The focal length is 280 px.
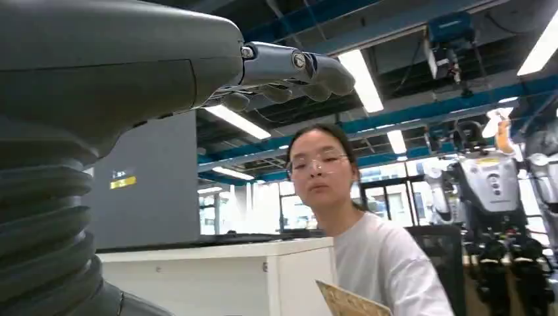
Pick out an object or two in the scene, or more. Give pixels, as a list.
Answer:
- card [352, 304]

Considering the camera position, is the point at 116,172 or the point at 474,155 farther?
the point at 474,155

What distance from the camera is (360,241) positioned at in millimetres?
593

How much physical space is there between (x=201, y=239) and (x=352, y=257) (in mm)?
331

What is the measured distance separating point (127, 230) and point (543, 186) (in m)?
2.061

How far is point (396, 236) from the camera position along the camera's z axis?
0.576 meters

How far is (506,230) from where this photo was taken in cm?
162.2

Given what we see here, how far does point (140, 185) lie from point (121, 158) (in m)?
0.060

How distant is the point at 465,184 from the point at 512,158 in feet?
0.932

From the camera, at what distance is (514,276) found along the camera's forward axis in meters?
1.599

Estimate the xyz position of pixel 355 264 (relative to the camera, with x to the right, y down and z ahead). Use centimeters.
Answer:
(14.8, 21.5, 57.6)

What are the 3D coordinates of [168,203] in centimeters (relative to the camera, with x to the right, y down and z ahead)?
(-16.9, 6.4, 41.3)

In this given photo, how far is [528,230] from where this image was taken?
1.576 metres

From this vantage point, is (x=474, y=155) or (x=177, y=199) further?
(x=474, y=155)

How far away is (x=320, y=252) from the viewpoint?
0.445 m

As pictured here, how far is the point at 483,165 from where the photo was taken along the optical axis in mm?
1620

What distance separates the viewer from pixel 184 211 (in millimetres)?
405
